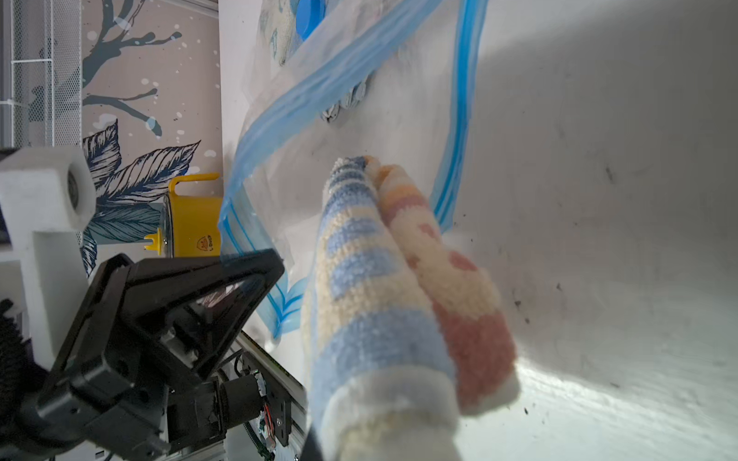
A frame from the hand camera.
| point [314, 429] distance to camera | 0.068m |
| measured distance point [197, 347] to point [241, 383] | 0.388m |
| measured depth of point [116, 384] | 0.133m |
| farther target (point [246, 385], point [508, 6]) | point [246, 385] |
